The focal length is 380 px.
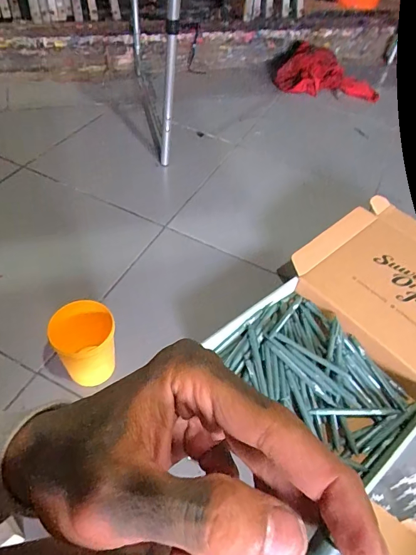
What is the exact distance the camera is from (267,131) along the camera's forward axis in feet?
3.729

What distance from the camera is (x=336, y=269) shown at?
2.375ft

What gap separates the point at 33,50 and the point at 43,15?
10.8 centimetres

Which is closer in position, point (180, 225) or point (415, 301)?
point (415, 301)

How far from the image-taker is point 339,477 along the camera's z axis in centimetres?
12.2

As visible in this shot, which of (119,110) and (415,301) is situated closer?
(415,301)

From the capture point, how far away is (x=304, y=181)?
1011 millimetres

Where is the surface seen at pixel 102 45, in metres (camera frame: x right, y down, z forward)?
(-0.319, -0.701, 1.163)

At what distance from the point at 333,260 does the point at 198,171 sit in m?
0.434

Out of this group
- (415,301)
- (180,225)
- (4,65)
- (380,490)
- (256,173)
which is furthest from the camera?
(4,65)

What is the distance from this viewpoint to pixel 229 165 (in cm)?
101.6

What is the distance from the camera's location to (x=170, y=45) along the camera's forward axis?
0.782 metres

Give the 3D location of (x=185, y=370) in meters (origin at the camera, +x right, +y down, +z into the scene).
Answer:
(-0.009, 0.037, 0.151)

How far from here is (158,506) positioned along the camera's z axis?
0.382ft

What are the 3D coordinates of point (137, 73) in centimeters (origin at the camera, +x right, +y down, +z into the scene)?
(-21.7, -62.7, 118.5)

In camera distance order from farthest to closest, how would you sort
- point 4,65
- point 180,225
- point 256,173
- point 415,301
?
1. point 4,65
2. point 256,173
3. point 180,225
4. point 415,301

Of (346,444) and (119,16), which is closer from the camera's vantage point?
(346,444)

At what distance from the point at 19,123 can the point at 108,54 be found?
34.6 cm

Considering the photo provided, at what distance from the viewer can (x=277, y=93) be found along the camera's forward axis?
1.270 meters

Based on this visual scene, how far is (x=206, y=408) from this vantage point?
0.477ft

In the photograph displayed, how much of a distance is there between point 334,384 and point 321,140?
29.90 inches

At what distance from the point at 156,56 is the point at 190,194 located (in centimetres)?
58.4

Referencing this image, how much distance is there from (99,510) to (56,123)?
1.262 meters
